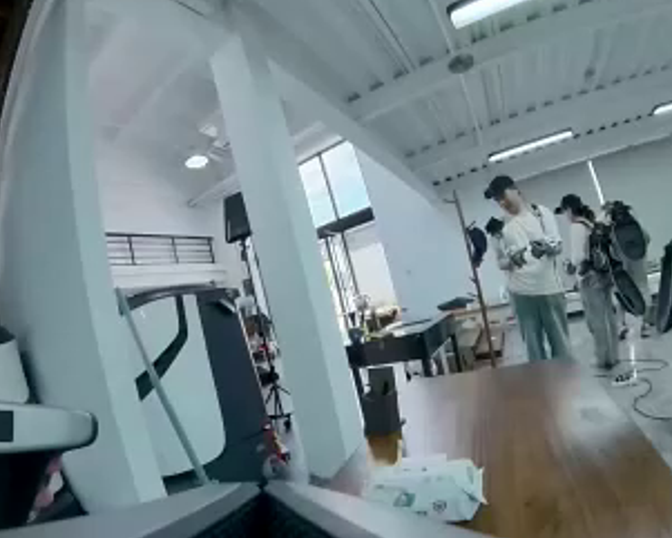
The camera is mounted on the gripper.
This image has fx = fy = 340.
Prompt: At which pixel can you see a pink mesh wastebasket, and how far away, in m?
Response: no pink mesh wastebasket in view

